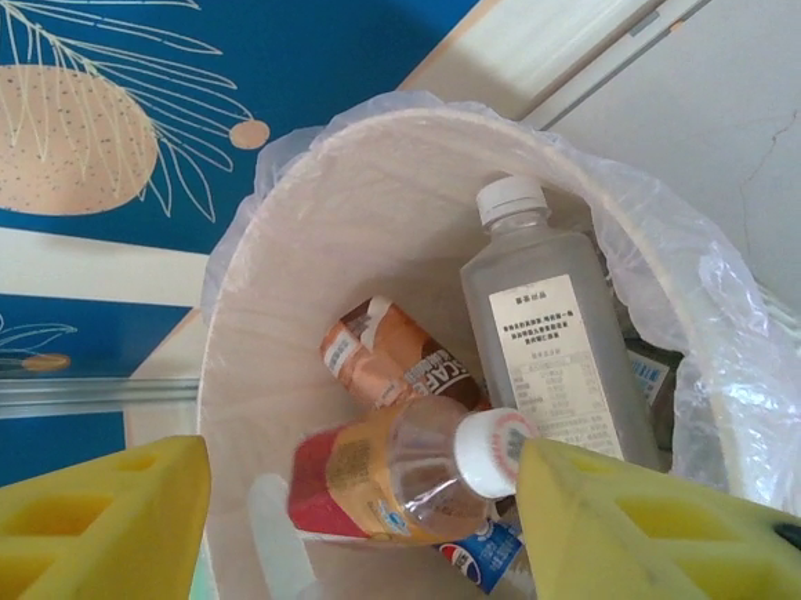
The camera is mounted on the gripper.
The bin near (278, 297) is fixed in place; which horizontal direction should the red-labelled bottle near (401, 469) be shifted to reach it? left
Straight-line from the fingertips, is the brown-labelled bottle near (387, 352) at most 0.28 m away? yep
Please state whether the brown-labelled bottle near (387, 352) is down or up from the red-labelled bottle near (401, 469) in the image frame. up
From where the camera sits, is the red-labelled bottle near (401, 469) farther or closer than the brown-labelled bottle near (387, 352)? closer
